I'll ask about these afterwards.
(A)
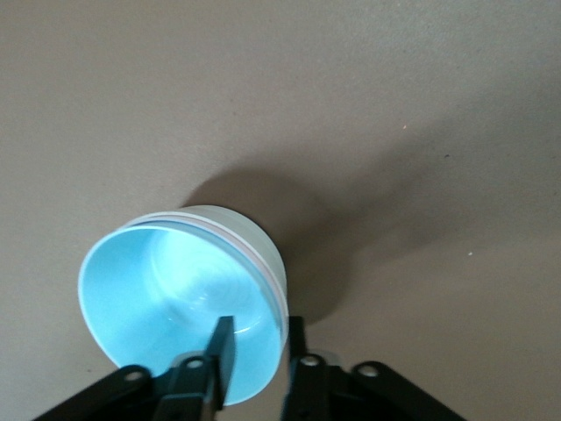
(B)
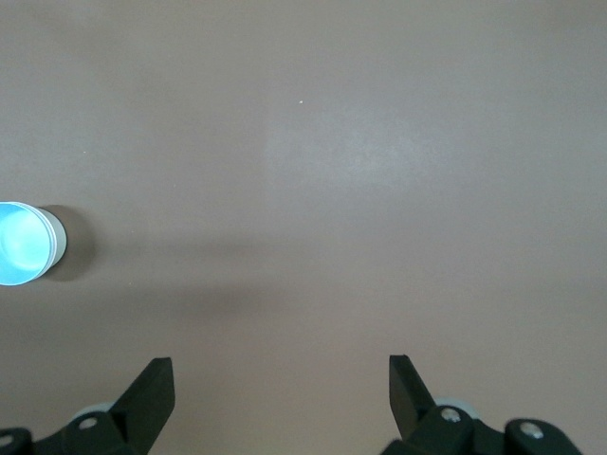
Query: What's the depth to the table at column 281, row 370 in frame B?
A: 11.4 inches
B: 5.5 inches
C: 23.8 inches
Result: C
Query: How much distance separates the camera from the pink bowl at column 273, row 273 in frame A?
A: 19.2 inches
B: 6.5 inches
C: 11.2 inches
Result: B
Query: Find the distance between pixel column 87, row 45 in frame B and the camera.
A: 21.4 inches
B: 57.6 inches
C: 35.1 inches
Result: A
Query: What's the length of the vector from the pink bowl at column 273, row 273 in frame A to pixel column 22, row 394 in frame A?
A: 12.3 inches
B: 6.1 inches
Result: A
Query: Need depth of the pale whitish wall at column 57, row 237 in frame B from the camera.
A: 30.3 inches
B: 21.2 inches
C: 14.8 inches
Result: B
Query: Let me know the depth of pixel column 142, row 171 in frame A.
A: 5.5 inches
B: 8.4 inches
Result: B
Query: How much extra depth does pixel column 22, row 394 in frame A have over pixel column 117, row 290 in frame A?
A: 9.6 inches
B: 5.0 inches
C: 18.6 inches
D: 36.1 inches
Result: B
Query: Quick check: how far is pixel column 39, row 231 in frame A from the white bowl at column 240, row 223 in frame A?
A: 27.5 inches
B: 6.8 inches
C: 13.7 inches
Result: B
